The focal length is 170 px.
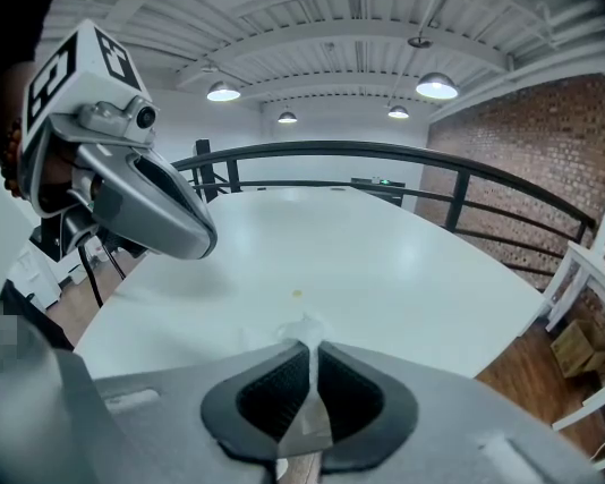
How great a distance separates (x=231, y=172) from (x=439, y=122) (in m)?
5.501

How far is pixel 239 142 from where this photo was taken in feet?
15.493

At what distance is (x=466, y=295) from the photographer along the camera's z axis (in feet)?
0.471

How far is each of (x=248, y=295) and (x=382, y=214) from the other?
1.218 feet

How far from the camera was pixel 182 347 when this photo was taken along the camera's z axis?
0.111 m

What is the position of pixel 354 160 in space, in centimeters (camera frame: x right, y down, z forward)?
(155.2, -253.7, 492.5)

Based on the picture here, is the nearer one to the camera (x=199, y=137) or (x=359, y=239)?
(x=359, y=239)

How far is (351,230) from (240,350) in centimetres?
26.8

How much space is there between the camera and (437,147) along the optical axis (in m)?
3.541

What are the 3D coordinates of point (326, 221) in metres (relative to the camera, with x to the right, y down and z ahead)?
(0.051, -0.044, 0.362)

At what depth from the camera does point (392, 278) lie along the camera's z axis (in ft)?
0.602

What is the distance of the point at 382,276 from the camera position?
18.8cm

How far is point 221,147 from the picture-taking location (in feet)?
13.790

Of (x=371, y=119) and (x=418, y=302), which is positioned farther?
(x=371, y=119)

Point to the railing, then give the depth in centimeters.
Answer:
(462, 198), 71.0 centimeters

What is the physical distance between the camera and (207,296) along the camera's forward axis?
0.167 meters

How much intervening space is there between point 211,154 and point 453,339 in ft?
4.759

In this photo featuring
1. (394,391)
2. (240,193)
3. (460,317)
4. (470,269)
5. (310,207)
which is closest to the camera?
(394,391)
